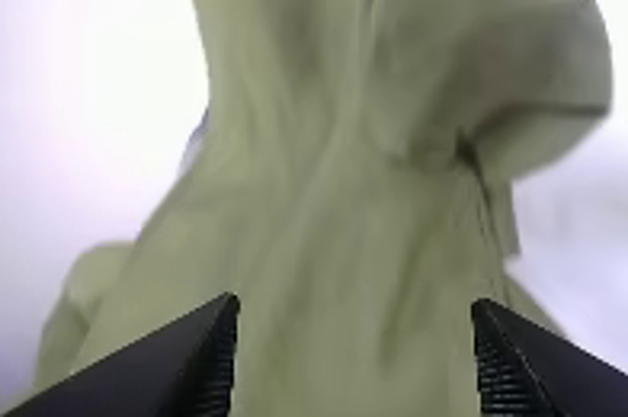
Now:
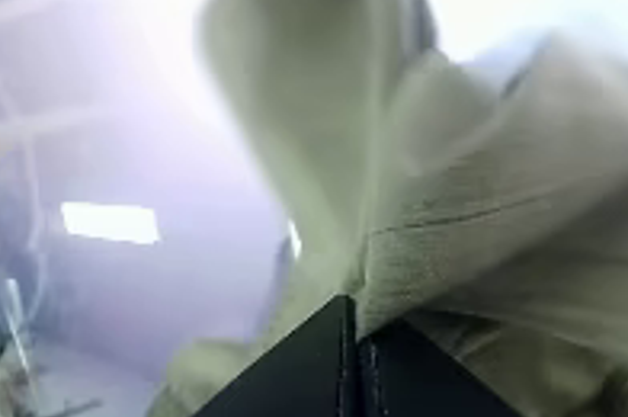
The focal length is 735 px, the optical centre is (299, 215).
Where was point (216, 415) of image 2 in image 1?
on the gripper
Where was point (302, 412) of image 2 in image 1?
on the gripper
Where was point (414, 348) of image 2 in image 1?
on the gripper
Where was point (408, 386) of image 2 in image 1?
on the gripper
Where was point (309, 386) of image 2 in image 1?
on the gripper
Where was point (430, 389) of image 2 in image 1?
on the gripper
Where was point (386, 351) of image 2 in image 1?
on the gripper
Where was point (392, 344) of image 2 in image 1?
on the gripper
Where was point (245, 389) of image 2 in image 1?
on the gripper
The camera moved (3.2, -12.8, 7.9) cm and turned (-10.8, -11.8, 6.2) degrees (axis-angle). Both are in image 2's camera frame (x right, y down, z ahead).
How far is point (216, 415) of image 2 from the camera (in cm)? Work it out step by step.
Match in image 1: it moves with the camera, so can't triangulate
Depth by eye ~ 10.9 cm
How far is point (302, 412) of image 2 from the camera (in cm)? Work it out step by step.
Match in image 1: it moves with the camera, so can't triangulate
Depth by eye ~ 11.0 cm
